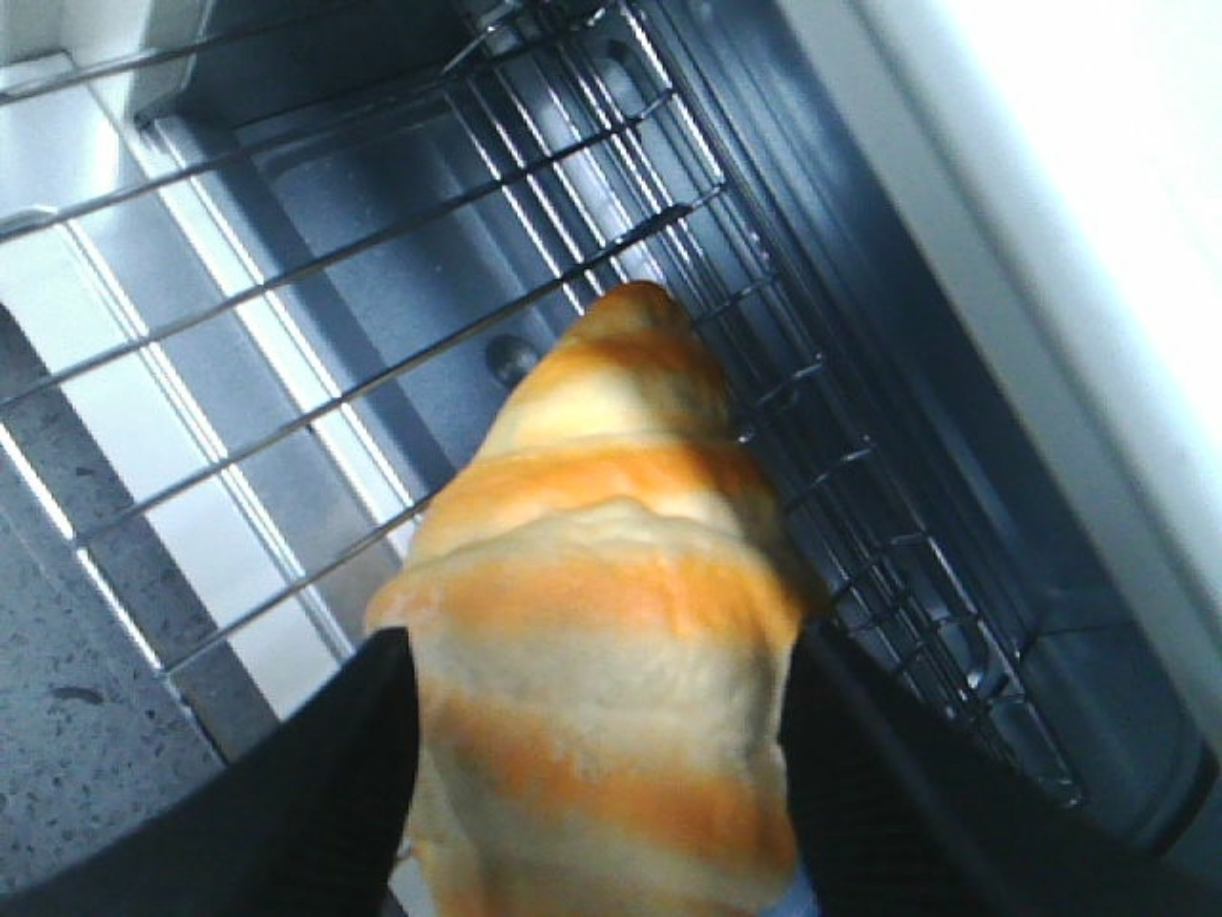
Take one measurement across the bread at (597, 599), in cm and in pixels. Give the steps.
Real size ≈ 6.5 cm
Edge pixels: (373, 599), (810, 599)
Size in the image = 810 - 373 = 437 px
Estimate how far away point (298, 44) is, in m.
0.20
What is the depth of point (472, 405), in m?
0.23
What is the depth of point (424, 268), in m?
0.23
